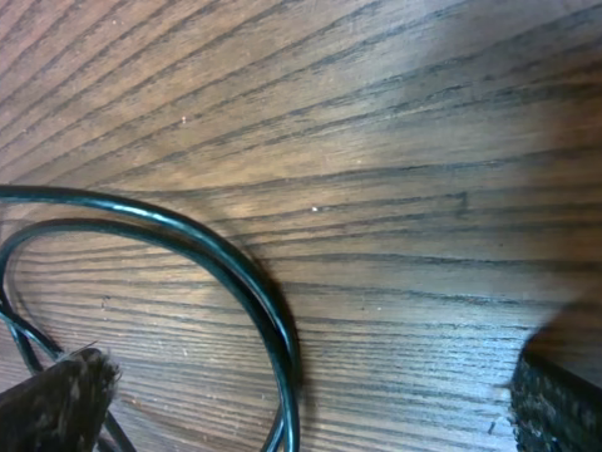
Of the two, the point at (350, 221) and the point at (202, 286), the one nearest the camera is the point at (350, 221).
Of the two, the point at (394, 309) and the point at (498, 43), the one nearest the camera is the point at (498, 43).
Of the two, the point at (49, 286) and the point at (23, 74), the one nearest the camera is the point at (23, 74).
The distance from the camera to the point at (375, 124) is 9.1cm.
